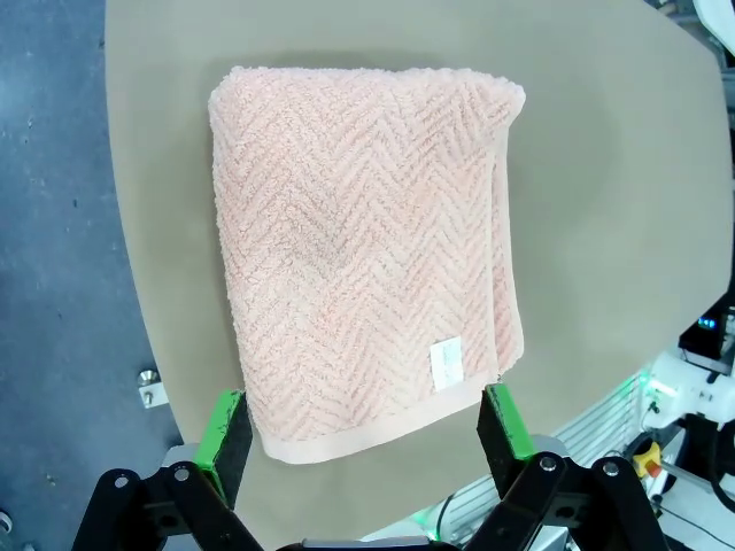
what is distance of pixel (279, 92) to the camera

Approx. 0.197 m

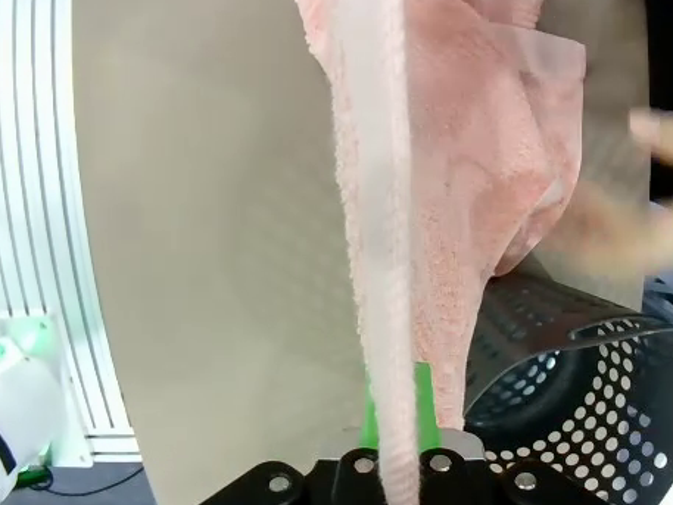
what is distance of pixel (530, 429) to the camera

Approx. 0.558 m

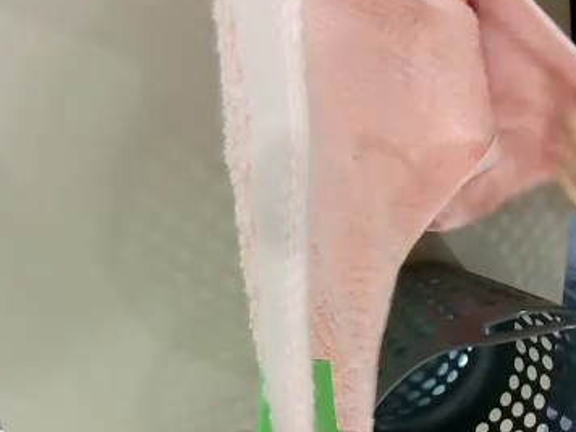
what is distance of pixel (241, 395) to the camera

Approx. 0.546 m

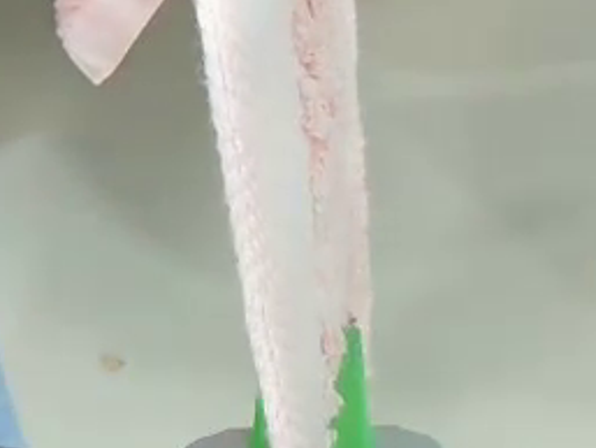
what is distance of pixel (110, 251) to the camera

Approx. 0.600 m

